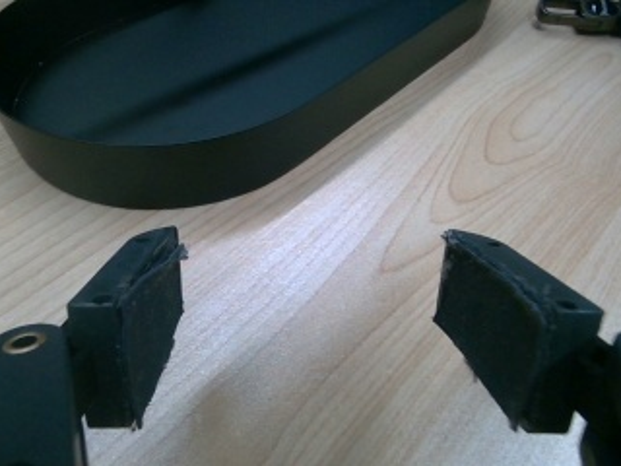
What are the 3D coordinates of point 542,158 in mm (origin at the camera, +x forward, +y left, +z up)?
(186, -97, 31)

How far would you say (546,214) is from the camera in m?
0.166

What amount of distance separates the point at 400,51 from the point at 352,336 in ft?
0.413

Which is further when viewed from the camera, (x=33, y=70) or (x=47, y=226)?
(x=33, y=70)

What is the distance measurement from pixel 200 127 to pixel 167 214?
0.049 metres

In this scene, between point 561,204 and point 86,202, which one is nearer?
point 86,202

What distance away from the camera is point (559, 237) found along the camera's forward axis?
0.524 feet

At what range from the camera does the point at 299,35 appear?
233 mm

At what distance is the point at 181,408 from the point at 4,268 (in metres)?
0.077

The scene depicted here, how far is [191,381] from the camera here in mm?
115

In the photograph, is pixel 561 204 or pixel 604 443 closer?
pixel 604 443

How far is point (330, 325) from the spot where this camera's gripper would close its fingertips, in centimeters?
2.7

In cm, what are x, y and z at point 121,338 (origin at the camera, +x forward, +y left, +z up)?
(6.5, 3.0, -1.7)

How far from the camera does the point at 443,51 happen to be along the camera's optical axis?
0.224 meters

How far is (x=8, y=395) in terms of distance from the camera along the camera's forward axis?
50mm

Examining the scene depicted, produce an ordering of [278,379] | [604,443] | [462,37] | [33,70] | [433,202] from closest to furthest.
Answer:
[604,443] < [278,379] < [433,202] < [33,70] < [462,37]

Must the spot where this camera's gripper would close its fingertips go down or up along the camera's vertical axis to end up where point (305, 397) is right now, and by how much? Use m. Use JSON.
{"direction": "down", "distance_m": 0.037}

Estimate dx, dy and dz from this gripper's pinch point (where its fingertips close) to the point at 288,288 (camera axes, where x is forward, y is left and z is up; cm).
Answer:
(2.2, 0.6, -1.0)

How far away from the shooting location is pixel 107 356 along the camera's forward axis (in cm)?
6.5

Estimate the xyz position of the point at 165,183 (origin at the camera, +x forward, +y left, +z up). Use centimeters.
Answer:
(14.1, 5.0, 1.7)

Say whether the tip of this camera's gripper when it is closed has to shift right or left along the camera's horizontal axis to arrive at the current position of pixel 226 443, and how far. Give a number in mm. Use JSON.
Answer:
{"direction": "left", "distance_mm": 20}

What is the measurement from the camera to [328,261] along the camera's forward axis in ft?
0.473

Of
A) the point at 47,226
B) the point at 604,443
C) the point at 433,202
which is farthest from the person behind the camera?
the point at 433,202

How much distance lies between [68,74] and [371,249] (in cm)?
16.7

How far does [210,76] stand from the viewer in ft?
0.664

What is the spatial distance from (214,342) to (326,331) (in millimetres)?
34

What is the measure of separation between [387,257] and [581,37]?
201 millimetres
